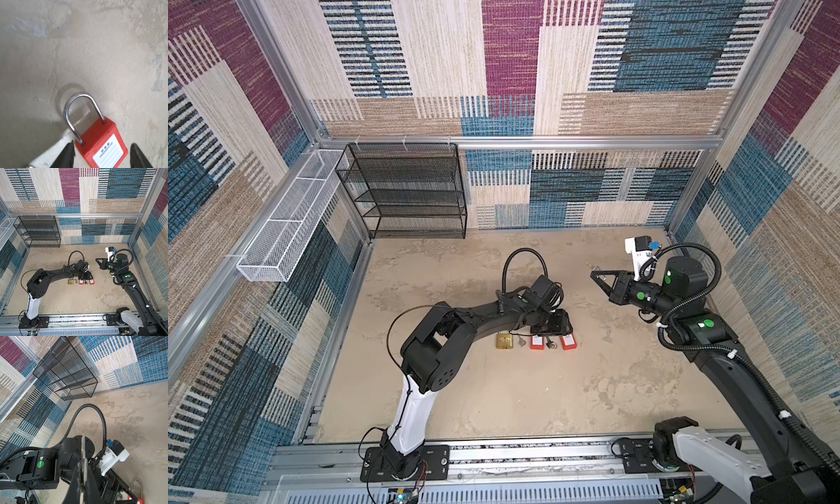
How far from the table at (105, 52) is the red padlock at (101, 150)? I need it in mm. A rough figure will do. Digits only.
87
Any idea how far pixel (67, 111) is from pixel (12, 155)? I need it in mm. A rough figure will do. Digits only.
46
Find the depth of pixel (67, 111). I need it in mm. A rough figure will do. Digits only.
106
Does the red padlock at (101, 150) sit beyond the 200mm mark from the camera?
no
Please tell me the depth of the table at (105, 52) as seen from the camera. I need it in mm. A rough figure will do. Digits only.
119
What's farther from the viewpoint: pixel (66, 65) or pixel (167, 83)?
pixel (167, 83)
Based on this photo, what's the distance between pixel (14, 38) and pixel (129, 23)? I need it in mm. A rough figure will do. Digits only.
111
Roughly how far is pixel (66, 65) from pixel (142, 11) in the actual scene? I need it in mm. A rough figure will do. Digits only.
113
